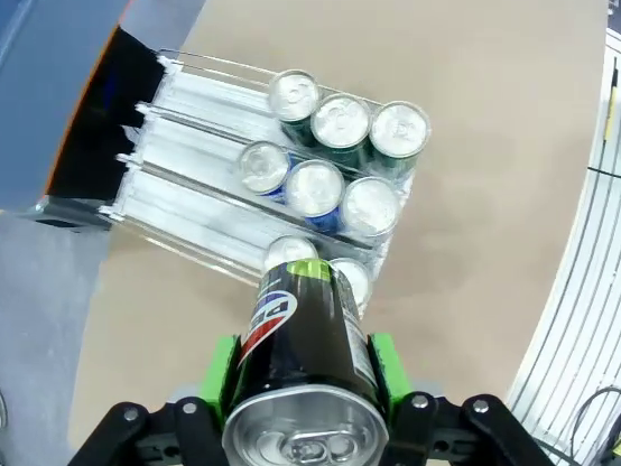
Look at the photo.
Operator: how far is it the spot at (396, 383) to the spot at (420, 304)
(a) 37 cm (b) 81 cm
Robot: a
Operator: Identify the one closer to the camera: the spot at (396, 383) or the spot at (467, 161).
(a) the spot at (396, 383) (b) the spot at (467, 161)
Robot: a
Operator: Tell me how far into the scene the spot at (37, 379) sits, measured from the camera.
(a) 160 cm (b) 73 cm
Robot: a
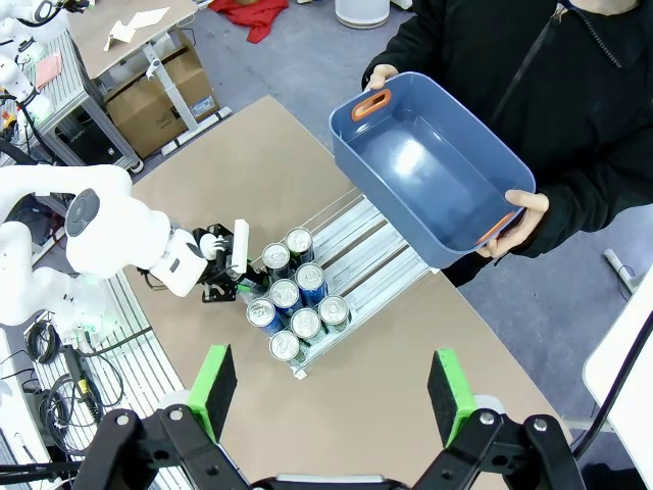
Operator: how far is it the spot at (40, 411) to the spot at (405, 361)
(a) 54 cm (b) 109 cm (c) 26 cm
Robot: b
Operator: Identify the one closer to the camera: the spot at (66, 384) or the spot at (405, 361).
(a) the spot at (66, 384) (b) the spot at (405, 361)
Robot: b
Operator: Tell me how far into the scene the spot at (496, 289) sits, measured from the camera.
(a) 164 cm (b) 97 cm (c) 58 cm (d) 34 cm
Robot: a
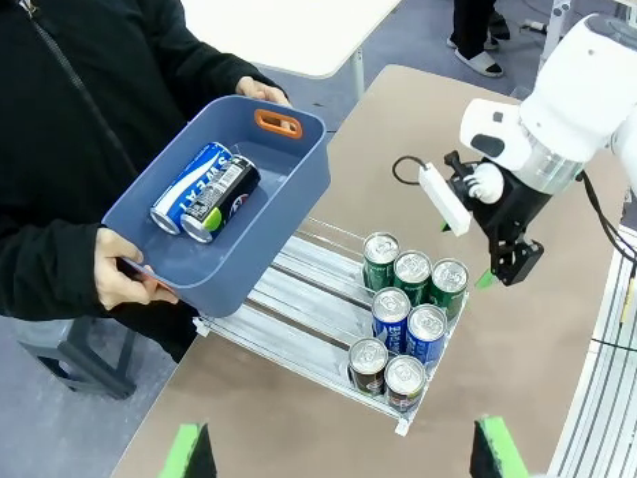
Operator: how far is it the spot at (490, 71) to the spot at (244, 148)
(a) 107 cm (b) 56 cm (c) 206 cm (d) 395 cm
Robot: c
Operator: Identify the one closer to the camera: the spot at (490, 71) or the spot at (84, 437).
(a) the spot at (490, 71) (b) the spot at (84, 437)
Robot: b
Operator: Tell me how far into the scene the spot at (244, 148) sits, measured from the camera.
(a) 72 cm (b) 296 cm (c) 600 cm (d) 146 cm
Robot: a
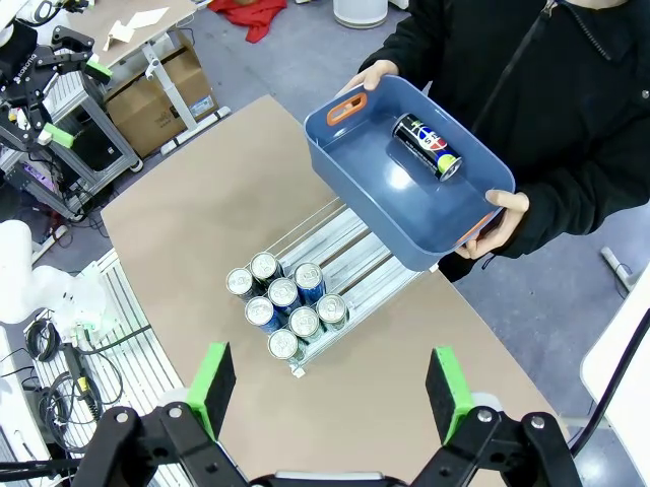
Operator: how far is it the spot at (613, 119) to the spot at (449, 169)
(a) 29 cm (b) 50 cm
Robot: a
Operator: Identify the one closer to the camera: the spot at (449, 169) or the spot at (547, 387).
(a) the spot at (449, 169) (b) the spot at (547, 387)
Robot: a
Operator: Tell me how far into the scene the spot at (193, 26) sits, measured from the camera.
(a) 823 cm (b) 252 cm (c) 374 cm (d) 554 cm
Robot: b
